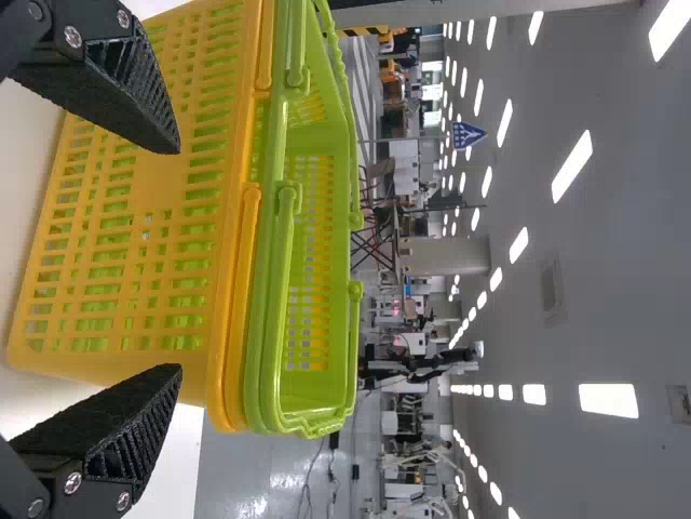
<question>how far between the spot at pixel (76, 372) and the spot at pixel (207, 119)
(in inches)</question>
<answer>Around 7 in</answer>
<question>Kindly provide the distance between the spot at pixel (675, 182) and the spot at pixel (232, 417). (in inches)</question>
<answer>Around 139 in</answer>
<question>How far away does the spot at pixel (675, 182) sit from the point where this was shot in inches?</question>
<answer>Around 113 in</answer>
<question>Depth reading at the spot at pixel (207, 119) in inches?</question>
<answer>Around 12 in</answer>
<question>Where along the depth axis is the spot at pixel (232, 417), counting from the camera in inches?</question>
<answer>Around 9 in</answer>
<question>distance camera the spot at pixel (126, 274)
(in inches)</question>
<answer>Around 11 in</answer>
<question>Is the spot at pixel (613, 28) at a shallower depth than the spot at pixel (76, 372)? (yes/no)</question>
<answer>No</answer>
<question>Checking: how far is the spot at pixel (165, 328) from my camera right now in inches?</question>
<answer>Around 10 in</answer>
